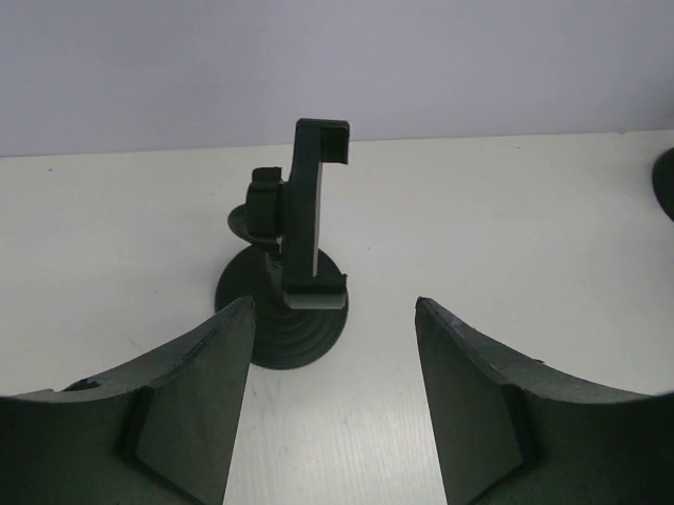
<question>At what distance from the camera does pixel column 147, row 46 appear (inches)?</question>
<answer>Roughly 10.6 in</answer>
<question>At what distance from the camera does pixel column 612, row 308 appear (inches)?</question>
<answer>Roughly 15.8 in</answer>
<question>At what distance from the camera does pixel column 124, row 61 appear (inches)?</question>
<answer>Roughly 11.0 in</answer>
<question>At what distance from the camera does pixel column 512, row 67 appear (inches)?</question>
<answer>Roughly 13.5 in</answer>
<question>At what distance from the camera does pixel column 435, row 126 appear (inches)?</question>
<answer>Roughly 16.1 in</answer>
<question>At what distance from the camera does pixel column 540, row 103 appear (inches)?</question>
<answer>Roughly 15.6 in</answer>
